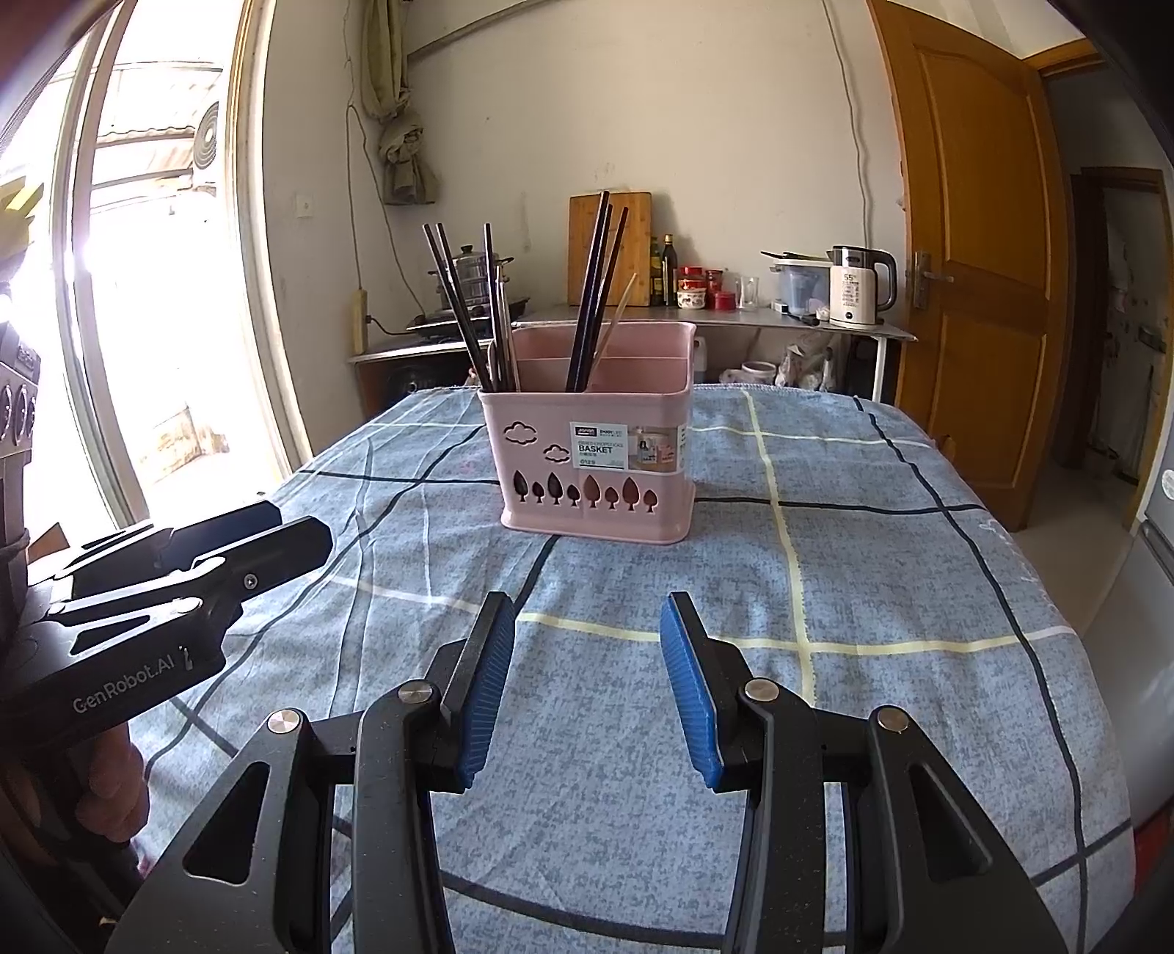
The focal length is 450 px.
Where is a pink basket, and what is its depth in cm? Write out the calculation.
Position in the image: (596, 461)
Edge pixels: (488, 431), (686, 432)
Span in pixels = √((686 - 488)² + (432 - 431)²) = 198 px
Physical span ≈ 13.9 cm
Depth = focal length × physical span / span in pixels = 450 × 13.9 / 198 = 31.6 cm
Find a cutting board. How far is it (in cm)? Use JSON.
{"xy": [637, 233], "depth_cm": 140.6}
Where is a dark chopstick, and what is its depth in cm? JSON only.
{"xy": [478, 359], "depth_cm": 30.4}
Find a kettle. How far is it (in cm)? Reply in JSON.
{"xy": [853, 266], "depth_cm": 96.9}
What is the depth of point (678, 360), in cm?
29.8
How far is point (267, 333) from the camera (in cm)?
112.3
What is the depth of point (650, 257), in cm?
143.3
